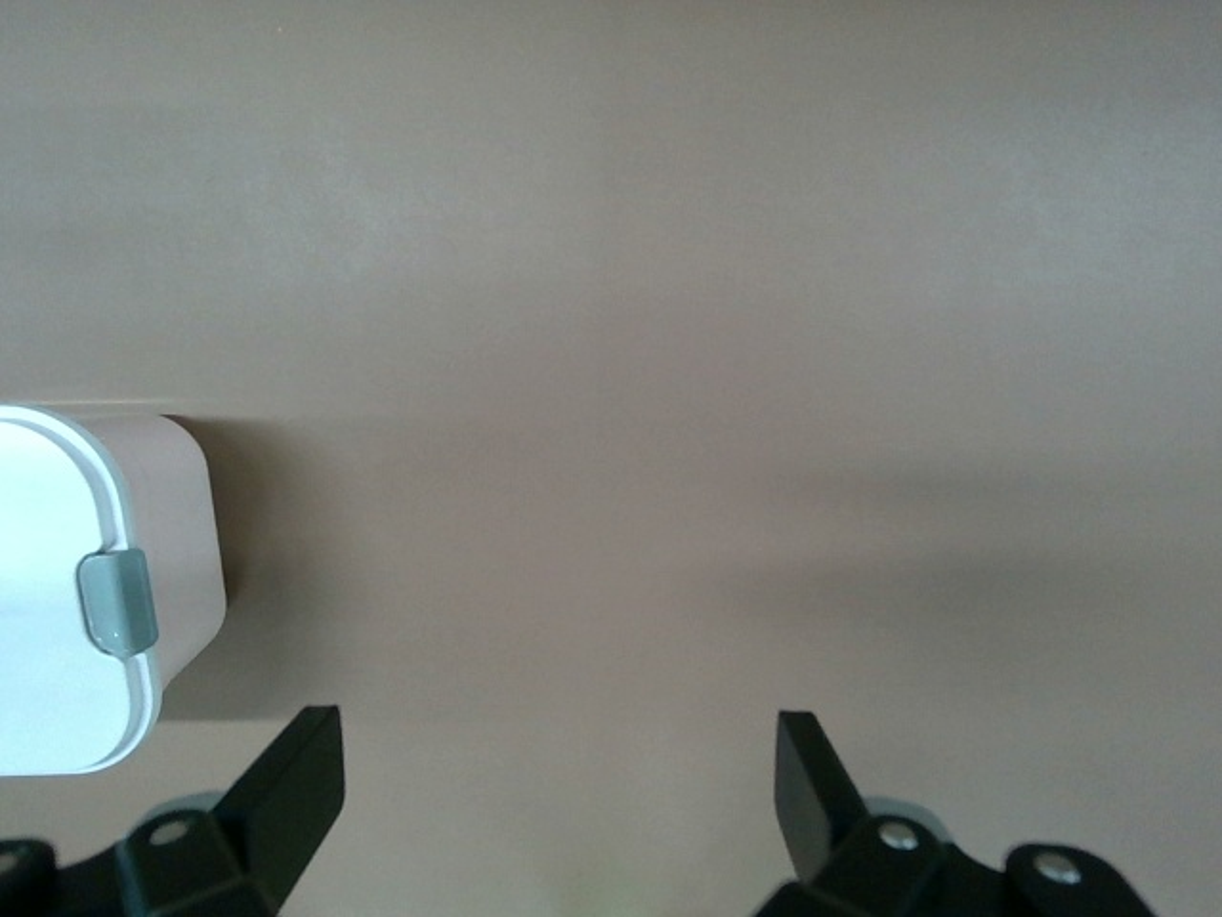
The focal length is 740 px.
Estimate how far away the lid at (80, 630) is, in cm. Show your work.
True span ≈ 22.0 cm
Edges: (80, 428), (80, 772)
Span in pixels = 772 − 428 = 344 px
Distance from the camera = focal length × true span ÷ span in pixels = 740 × 22.0 ÷ 344 = 47.3 cm
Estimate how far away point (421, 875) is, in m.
0.654
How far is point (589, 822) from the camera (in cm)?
63.6
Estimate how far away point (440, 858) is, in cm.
64.9
